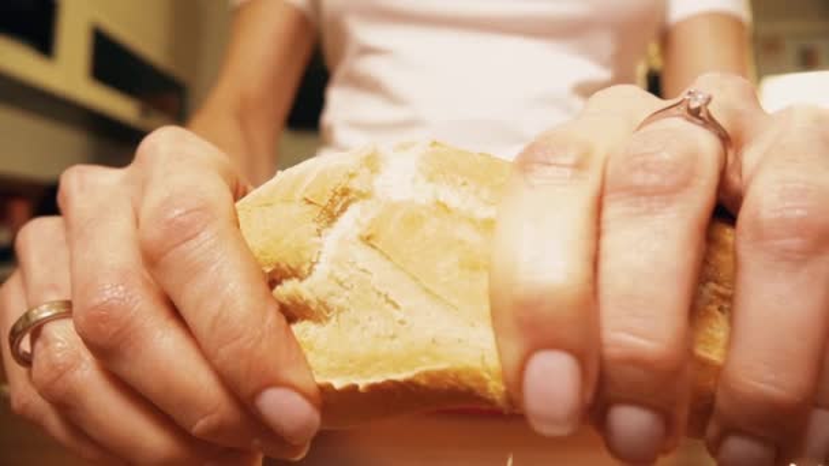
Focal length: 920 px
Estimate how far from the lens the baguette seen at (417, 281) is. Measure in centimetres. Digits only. 23.6
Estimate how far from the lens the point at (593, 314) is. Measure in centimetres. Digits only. 20.1
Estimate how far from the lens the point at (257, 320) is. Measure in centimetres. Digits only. 24.1
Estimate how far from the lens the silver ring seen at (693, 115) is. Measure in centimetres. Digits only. 22.9
